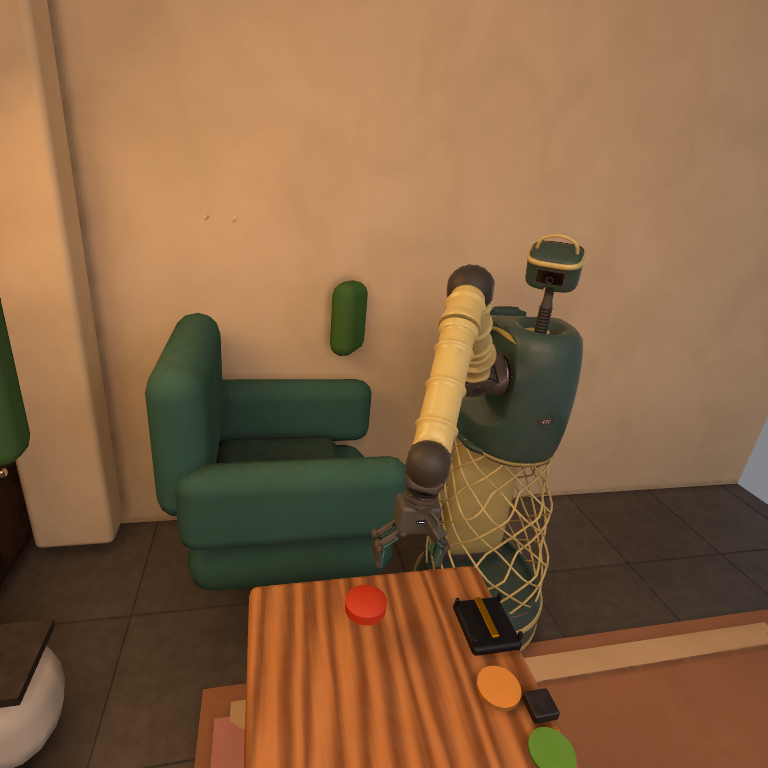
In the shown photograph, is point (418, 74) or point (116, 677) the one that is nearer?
point (116, 677)

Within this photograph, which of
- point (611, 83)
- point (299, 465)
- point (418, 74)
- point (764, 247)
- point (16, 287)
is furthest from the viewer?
point (764, 247)

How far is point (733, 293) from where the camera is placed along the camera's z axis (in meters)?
2.777

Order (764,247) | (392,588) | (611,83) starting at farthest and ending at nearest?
1. (764,247)
2. (611,83)
3. (392,588)

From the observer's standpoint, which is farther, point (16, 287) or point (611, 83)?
point (611, 83)

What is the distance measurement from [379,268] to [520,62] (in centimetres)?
102.1

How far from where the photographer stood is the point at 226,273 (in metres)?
2.143

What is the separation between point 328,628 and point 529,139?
210.2 centimetres

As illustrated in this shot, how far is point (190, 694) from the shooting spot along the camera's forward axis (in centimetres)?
176.9

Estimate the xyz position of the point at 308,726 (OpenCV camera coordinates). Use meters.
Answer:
(-0.140, 0.635, 0.917)

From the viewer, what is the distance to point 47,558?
2277mm

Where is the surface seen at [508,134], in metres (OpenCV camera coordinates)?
(0.544, -1.091, 2.162)

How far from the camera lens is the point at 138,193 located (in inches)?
76.71

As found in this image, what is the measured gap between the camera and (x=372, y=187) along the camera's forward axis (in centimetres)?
212.9

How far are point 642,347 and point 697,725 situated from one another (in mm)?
1784

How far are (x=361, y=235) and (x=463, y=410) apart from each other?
931mm

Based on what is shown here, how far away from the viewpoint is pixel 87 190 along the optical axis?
6.257 feet

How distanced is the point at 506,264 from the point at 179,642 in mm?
2179

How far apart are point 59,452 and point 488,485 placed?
5.928ft

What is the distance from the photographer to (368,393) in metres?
2.368

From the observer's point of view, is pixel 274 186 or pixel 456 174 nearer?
pixel 274 186

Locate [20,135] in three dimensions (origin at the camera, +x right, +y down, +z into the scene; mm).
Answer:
(-1189, -813, 1617)

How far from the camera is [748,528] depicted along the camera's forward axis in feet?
9.800
